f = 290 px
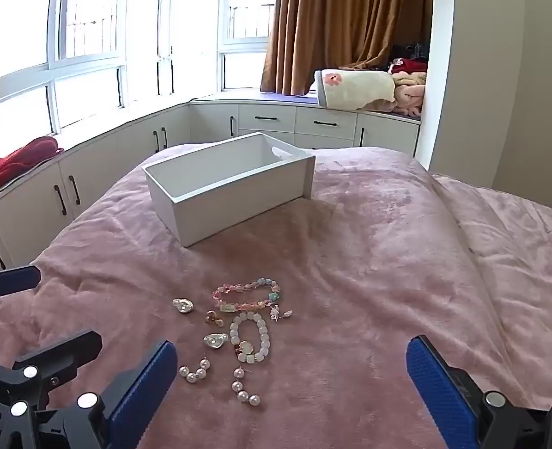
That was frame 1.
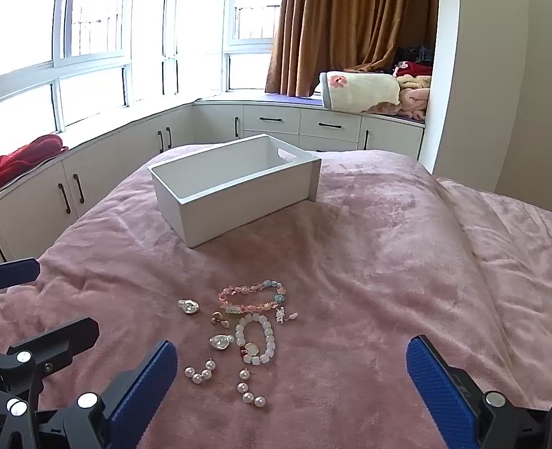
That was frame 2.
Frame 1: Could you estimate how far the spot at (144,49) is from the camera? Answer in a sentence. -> Looking through the camera, the spot at (144,49) is about 6.1 ft away.
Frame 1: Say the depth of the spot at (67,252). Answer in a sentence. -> The camera sees the spot at (67,252) at a depth of 1.4 ft.
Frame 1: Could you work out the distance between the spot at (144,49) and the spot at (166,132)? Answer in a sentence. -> The estimated distance from the spot at (166,132) to the spot at (144,49) is 3.6 ft.
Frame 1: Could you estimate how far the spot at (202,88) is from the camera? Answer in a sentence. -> Seen from the camera, the spot at (202,88) lies at a depth of 7.3 ft.
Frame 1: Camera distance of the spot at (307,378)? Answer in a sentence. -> Along the camera's viewing axis, the spot at (307,378) is 0.9 ft out.
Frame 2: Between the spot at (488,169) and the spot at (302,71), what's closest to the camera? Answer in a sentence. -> Depth-wise, of the spot at (488,169) and the spot at (302,71), the nearer is the spot at (488,169).
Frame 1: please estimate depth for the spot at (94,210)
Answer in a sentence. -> From the lens, the spot at (94,210) is about 1.8 ft away.
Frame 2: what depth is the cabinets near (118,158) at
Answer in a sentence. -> The cabinets near (118,158) is at a depth of 3.8 ft.
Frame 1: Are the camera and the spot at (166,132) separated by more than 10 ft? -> Nope.
